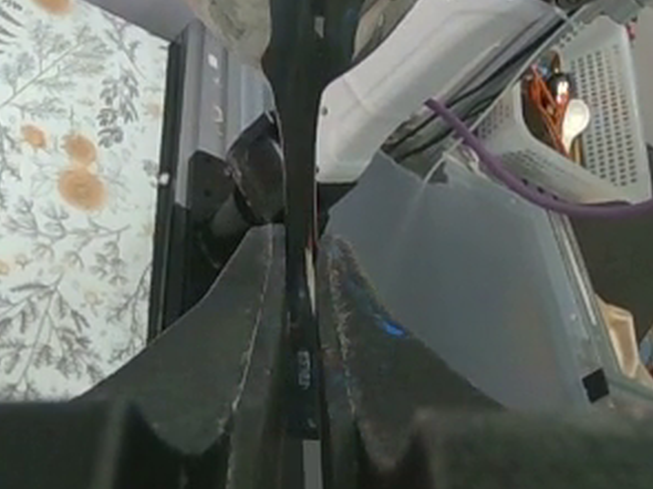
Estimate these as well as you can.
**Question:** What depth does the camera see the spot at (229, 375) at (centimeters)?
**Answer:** 8.6 cm

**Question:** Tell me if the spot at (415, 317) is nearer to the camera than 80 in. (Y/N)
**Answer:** Y

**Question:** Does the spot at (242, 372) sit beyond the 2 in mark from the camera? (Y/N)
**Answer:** Y

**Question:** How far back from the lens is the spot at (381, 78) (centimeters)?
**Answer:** 56.8 cm

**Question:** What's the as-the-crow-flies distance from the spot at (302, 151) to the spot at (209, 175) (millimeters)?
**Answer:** 640 mm

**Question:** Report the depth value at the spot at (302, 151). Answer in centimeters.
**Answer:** 13.3 cm

